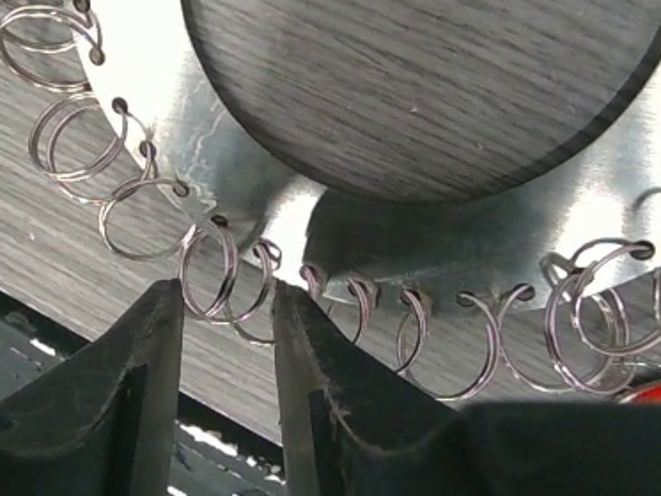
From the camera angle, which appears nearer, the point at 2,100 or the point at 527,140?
the point at 527,140

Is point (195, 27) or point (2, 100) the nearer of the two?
point (195, 27)

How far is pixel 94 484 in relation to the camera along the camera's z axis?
0.195 ft

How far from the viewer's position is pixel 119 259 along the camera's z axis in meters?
0.172

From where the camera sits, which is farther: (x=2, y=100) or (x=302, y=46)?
(x=2, y=100)

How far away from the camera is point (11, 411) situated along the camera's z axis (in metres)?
0.077

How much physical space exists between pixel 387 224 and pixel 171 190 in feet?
0.161

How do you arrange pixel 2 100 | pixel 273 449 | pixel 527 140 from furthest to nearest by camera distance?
pixel 273 449, pixel 2 100, pixel 527 140

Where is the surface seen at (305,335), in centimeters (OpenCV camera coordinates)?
(-0.4, 1.4, 11.0)

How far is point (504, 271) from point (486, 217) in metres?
0.013

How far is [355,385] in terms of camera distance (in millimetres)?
91

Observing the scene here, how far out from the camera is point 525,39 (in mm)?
125

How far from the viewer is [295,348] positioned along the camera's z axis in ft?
0.354

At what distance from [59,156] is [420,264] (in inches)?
3.47

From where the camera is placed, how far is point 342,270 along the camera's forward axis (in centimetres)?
15.6

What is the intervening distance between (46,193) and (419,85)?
96mm

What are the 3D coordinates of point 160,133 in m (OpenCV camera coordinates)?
(-0.037, -0.025, 0.148)

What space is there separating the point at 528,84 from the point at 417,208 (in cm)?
3.2

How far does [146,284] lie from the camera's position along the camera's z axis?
174 mm

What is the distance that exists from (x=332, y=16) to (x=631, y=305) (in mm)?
81

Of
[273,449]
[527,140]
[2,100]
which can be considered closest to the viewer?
[527,140]

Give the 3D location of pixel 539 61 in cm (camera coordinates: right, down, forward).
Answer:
(3.6, -3.3, 12.6)

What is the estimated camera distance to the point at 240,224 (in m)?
0.156
